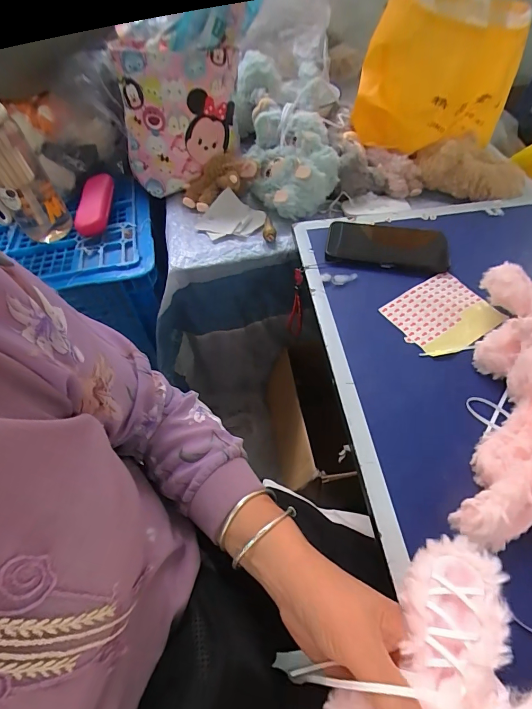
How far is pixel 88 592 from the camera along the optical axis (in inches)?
8.18

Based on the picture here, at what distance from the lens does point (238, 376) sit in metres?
0.770

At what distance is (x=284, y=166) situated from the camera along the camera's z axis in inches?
23.61

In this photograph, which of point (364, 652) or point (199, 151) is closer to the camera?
point (364, 652)

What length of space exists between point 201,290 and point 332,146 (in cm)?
32.4

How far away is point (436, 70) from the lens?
0.490 m

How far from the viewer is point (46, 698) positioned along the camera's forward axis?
18.6 centimetres

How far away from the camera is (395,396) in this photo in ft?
1.310

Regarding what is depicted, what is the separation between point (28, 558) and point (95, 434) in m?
0.075

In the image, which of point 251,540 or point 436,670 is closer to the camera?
point 436,670

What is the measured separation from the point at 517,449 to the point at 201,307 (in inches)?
19.23

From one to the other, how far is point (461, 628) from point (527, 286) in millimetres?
353

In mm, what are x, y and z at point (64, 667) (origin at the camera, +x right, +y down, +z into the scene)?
(-108, 168, 195)

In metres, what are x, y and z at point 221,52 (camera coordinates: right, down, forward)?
(-0.062, -0.425, 0.512)

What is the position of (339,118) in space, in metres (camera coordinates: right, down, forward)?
(0.136, -0.435, 0.673)

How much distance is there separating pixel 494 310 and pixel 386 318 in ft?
0.425

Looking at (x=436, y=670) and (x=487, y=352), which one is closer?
(x=436, y=670)

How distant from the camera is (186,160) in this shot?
0.594 meters

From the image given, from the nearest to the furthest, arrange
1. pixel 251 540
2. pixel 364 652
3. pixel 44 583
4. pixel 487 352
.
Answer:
pixel 44 583 < pixel 364 652 < pixel 251 540 < pixel 487 352

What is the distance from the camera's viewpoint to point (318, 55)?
2.155 feet

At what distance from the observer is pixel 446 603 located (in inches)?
9.20

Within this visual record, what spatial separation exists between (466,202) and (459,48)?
0.199 metres

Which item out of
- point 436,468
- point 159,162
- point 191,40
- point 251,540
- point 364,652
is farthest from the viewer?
point 159,162
